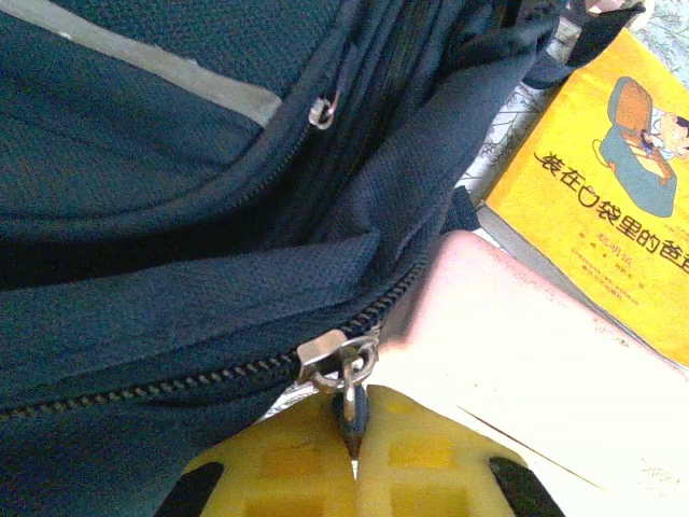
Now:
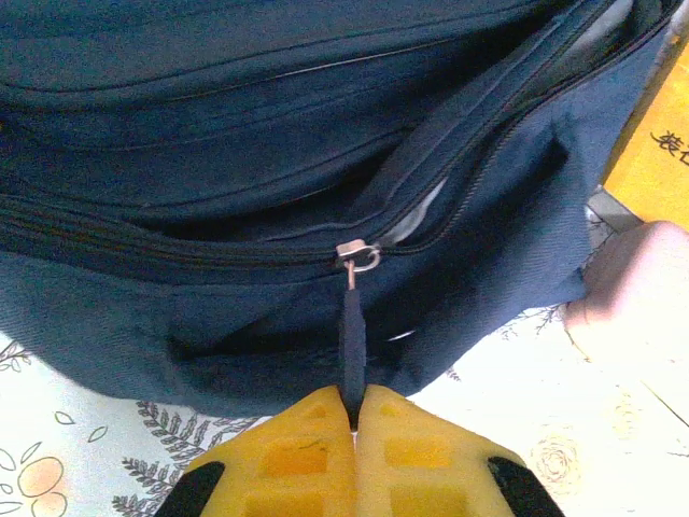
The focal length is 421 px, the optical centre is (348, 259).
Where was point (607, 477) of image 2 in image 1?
hidden
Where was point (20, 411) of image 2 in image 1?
out of view
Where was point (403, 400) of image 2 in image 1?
on the gripper
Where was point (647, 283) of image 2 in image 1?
[521, 297]
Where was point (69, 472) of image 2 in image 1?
out of view
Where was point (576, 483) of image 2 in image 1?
hidden
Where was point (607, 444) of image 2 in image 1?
hidden
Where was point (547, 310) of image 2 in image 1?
hidden
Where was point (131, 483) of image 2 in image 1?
out of view
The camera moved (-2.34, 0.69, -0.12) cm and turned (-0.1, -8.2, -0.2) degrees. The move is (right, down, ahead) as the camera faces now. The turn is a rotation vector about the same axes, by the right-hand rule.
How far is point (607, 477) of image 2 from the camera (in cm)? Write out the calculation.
In image 1: hidden, so can't triangulate
Estimated depth ≈ 18.1 cm
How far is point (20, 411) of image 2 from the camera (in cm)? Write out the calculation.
In image 1: out of view, so can't triangulate
Estimated depth ≈ 13.9 cm
